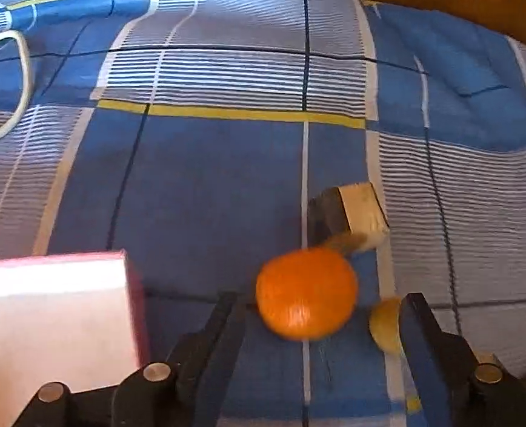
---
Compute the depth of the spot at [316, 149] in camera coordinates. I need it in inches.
about 8.0 inches
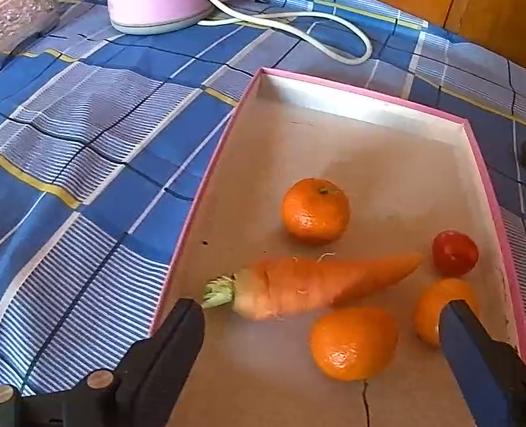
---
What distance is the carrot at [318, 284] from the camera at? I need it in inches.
about 6.9 inches
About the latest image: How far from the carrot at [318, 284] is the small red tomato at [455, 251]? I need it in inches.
about 3.6 inches
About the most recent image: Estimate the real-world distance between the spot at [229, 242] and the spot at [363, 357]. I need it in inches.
about 4.1 inches
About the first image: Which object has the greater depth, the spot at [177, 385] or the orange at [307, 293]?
the orange at [307, 293]
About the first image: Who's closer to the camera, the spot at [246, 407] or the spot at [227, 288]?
the spot at [246, 407]
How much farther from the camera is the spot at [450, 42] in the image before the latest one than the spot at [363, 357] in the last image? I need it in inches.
3.9 inches
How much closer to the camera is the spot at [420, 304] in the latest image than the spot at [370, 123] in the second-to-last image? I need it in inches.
1.3 inches
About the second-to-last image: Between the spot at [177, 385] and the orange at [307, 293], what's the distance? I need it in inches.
about 2.7 inches
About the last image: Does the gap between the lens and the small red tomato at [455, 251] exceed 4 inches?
yep
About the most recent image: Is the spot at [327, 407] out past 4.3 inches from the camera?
yep
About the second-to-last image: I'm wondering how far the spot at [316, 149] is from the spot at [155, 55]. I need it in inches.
about 4.9 inches
